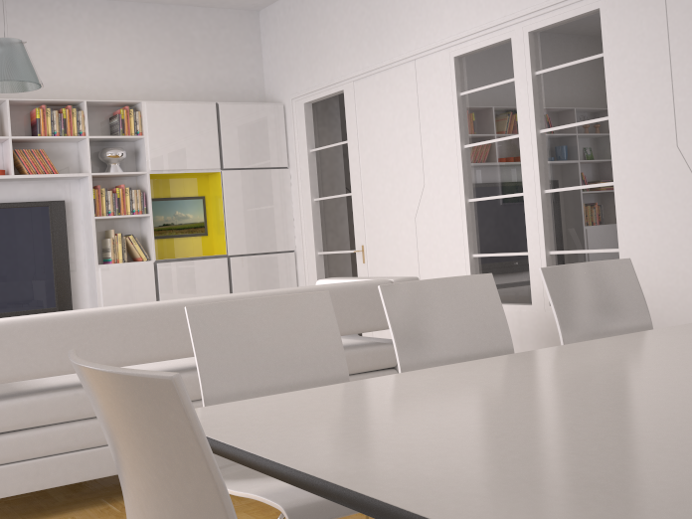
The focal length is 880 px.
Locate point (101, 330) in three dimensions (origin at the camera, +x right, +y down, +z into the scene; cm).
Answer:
(-107, 31, 381)

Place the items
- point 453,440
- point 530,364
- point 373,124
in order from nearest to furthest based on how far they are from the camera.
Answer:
point 453,440, point 530,364, point 373,124

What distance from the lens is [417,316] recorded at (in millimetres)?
2856

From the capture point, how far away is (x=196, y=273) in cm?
815

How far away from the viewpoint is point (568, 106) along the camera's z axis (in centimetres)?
578

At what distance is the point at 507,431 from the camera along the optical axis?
1581 millimetres

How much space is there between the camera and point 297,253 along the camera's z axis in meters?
8.73

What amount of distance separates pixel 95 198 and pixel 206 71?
184cm

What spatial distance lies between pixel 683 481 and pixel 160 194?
7.47 metres

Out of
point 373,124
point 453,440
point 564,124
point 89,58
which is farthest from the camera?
point 89,58

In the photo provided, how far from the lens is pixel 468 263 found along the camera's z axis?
6.64 meters

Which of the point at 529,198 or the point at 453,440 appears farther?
the point at 529,198

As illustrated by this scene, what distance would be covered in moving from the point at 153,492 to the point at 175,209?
7251 millimetres

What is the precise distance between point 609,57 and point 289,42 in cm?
390

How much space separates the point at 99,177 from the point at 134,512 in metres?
6.87

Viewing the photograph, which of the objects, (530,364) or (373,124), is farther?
(373,124)

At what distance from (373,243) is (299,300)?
197 inches

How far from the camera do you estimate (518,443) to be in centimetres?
148

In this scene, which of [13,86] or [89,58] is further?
[89,58]

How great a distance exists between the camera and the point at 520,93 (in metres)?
6.06

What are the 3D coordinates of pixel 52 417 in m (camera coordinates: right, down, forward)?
(-1.25, 0.67, 3.69)

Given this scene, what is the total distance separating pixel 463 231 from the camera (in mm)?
6654

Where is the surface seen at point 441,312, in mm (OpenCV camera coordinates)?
(313, 174, 2921)
